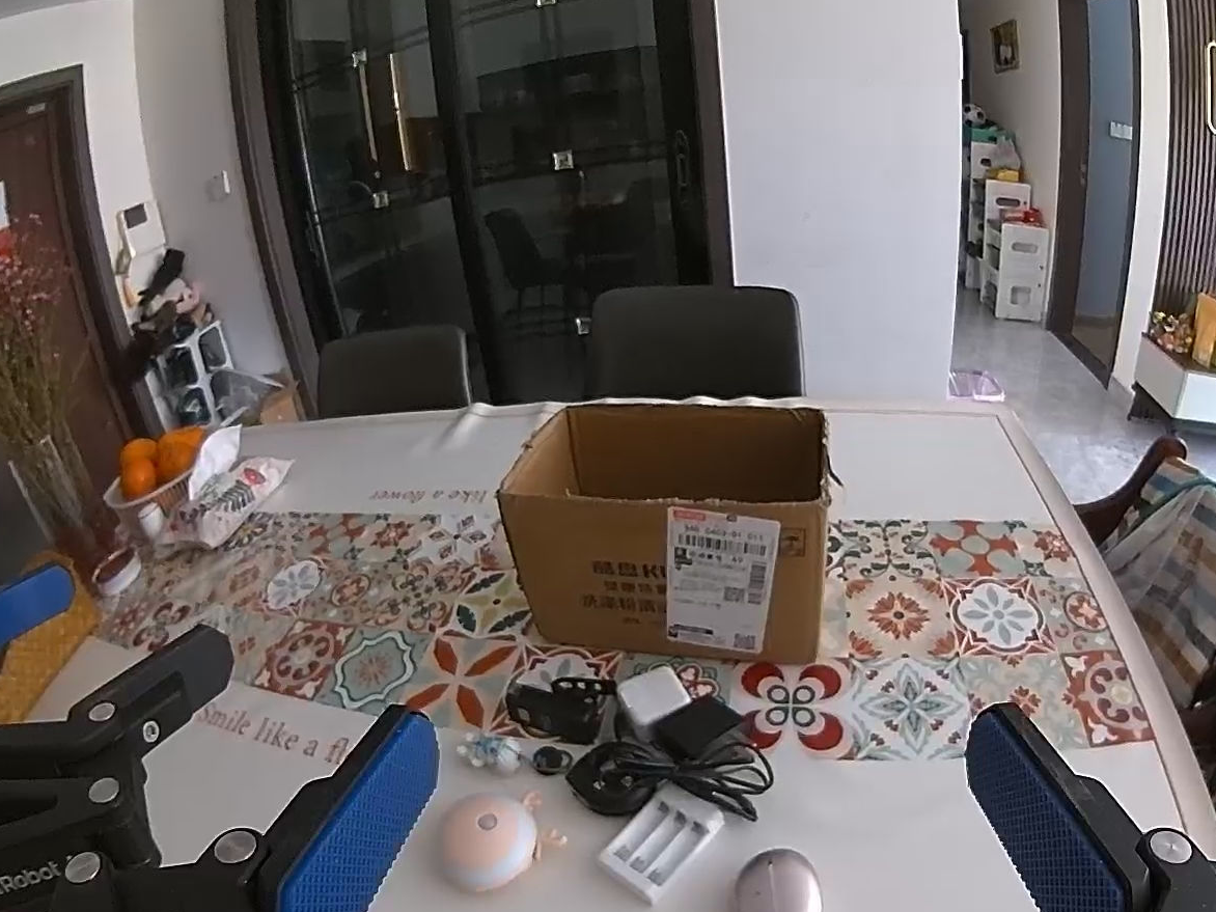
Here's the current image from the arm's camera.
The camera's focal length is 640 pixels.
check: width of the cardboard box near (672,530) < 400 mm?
Yes.
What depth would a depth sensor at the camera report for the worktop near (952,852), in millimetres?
349 mm.
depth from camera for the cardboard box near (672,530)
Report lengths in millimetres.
432 mm.
